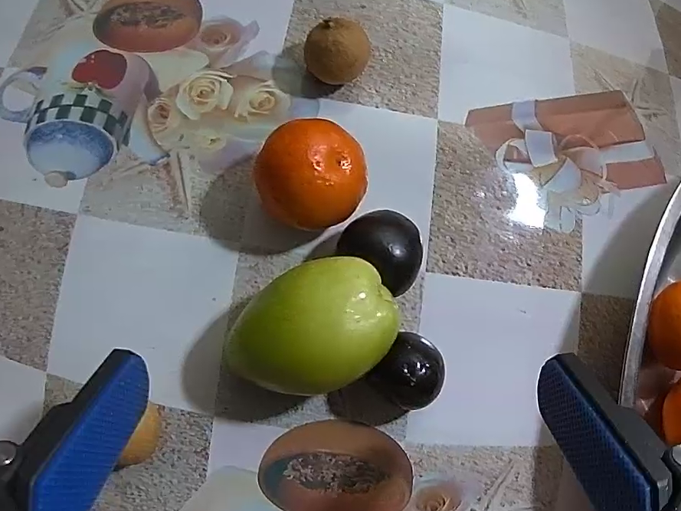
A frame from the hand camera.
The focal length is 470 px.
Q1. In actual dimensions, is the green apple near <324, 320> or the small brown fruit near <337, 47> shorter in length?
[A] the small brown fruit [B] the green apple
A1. A

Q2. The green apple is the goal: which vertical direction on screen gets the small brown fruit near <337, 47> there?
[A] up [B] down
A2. B

